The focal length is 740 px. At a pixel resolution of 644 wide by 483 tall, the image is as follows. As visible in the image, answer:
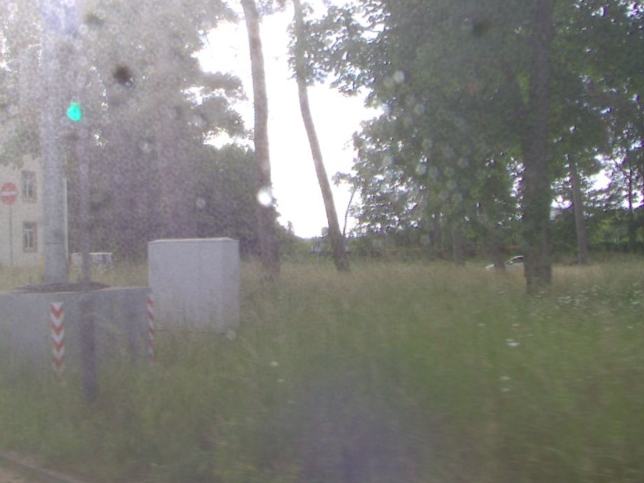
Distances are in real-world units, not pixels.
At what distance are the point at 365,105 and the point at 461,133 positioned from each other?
5.68 meters

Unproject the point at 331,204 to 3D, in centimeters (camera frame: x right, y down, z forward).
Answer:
(34, -151, 3250)

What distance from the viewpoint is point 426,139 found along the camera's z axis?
723 inches

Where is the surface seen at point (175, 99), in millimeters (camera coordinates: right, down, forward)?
(-2083, -1944, 10391)

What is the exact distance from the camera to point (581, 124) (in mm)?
18192

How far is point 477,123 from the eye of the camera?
1727 cm

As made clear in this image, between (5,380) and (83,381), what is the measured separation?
124 centimetres

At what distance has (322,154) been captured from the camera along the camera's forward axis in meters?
32.9

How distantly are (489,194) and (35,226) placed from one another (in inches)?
1646

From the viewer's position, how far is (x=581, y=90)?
59.3ft

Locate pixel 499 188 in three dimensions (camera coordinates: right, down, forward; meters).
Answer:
(4.29, -1.23, 19.19)

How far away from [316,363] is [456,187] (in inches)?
530

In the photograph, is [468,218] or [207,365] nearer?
[207,365]

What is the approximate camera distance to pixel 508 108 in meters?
16.6

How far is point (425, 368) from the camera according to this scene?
16.5ft

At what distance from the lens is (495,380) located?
473 cm

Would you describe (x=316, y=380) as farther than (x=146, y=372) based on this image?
No

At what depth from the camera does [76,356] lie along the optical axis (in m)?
6.23

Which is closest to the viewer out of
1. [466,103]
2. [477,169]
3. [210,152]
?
[466,103]

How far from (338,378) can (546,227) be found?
12499 millimetres

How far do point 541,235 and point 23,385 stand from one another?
13.5 metres

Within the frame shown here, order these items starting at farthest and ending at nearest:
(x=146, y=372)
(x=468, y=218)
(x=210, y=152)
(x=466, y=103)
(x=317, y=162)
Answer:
(x=317, y=162) → (x=210, y=152) → (x=468, y=218) → (x=466, y=103) → (x=146, y=372)

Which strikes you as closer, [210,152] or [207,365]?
[207,365]
